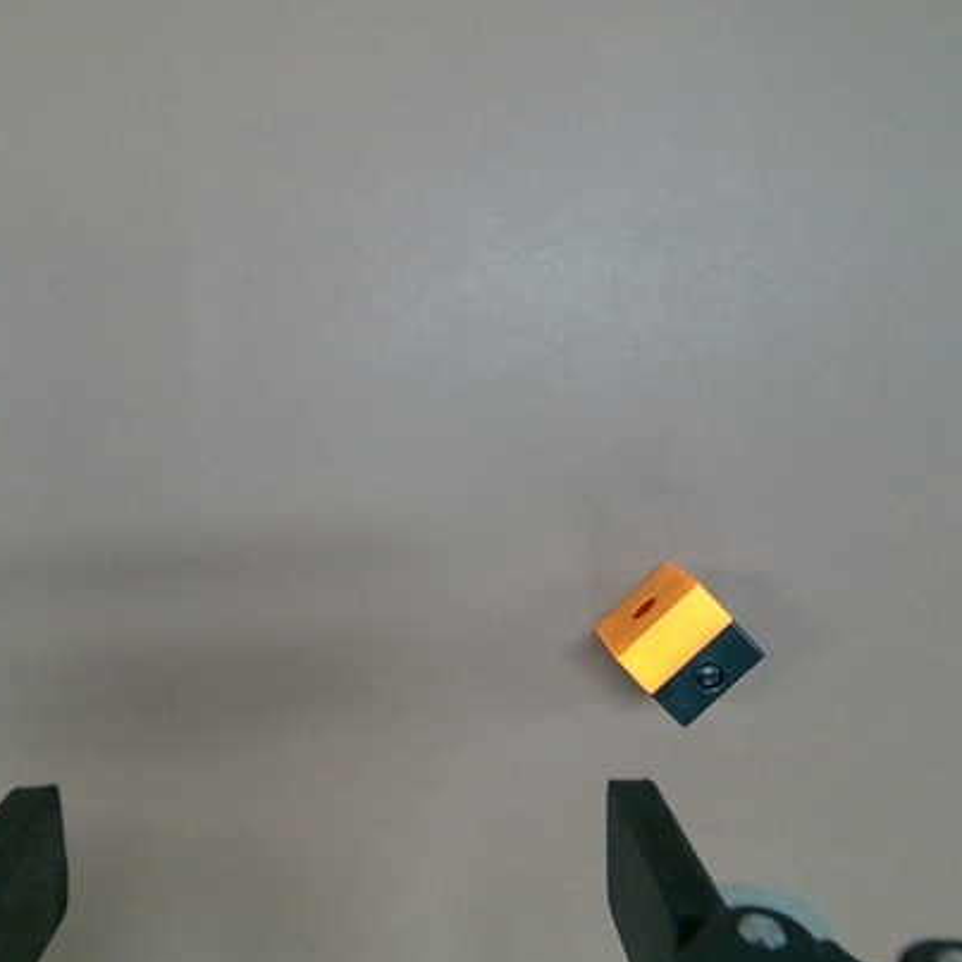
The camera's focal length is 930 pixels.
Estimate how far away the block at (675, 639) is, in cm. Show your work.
Physical size ≈ 8.5 cm
Edges: (633, 595), (723, 690)
Size in pixels = sqrt((723 - 633)^2 + (690 - 595)^2) = 131 px
Depth = focal length * physical size / size in pixels = 930 * 8.5 / 131 = 60.3 cm
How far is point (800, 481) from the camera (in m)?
0.648
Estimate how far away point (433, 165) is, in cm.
63.4
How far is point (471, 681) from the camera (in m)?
0.666
